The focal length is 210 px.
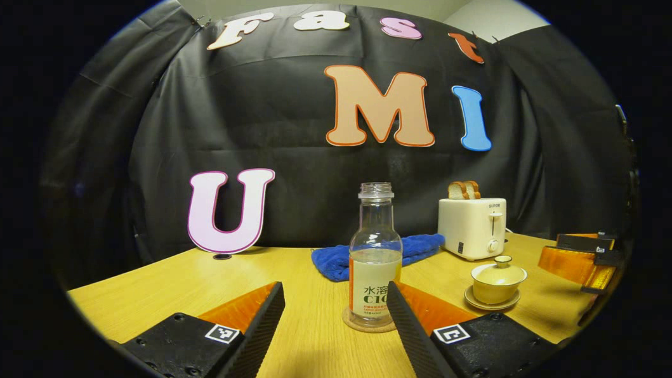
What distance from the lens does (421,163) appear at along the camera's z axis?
591 millimetres

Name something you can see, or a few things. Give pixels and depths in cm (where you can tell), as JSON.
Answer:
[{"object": "pale lidded teacup", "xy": [497, 281], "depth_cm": 16.8}, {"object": "clear water bottle", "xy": [375, 259]}, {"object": "round coaster", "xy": [368, 323], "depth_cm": 17.7}]

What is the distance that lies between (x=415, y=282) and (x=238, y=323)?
0.32 m

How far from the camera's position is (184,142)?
0.54 metres

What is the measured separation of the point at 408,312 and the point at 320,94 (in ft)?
2.08

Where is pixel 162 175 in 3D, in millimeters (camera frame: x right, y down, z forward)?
(-609, -62, 520)

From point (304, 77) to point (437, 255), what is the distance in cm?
70.9

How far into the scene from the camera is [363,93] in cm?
57.2

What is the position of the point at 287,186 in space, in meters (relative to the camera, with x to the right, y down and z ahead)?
(-0.143, -0.010, 0.581)

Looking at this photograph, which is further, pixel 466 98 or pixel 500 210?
pixel 466 98

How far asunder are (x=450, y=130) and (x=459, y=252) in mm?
458

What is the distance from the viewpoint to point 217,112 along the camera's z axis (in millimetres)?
555

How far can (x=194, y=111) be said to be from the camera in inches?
21.48

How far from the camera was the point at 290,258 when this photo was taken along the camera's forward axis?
477 millimetres

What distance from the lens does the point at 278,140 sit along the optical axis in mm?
573

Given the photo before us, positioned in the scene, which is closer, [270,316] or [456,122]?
[270,316]

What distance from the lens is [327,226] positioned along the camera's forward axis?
58.3 centimetres
